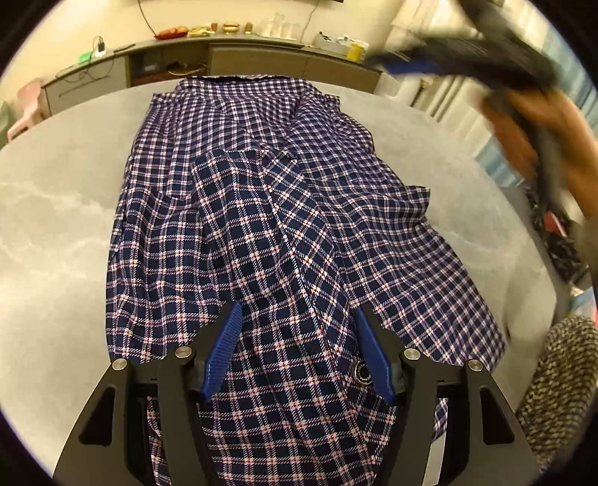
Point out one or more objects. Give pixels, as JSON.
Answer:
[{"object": "grey table", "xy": [55, 223]}, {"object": "tweed sleeve", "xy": [556, 381]}]

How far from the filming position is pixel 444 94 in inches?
52.33

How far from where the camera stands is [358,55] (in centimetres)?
128.6

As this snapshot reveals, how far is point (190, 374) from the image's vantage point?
66 millimetres

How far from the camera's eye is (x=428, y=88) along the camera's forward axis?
4.597ft

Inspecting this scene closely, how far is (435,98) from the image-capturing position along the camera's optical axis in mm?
1398

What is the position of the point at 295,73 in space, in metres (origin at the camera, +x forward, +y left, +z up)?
(1.195, 0.007, 1.138)

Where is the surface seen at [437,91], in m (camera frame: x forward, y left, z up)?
(1.351, -1.184, 1.327)

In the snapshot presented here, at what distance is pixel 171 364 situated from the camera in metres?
0.067

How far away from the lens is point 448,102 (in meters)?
1.335

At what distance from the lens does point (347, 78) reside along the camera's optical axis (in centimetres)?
133.6
